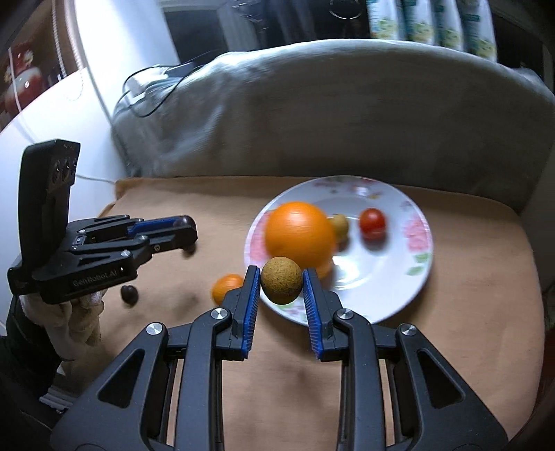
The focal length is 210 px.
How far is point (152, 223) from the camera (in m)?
0.17
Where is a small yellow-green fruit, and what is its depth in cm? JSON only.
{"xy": [340, 225], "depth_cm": 20.2}
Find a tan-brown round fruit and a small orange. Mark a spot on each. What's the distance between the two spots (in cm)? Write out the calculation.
Tan-brown round fruit: at (281, 284), depth ~ 11.2 cm
Small orange: at (223, 284), depth ~ 18.3 cm
Difference in the image plane ~ 5.7 cm
Depth difference = 18.3 - 11.2 = 7.1 cm
Distance = sqrt(difference in the image plane**2 + depth difference**2) = sqrt(5.7**2 + 7.1**2) = 9.1 cm
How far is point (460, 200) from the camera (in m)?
0.20
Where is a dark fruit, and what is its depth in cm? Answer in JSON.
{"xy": [129, 294], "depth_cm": 21.4}
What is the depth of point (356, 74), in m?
0.17
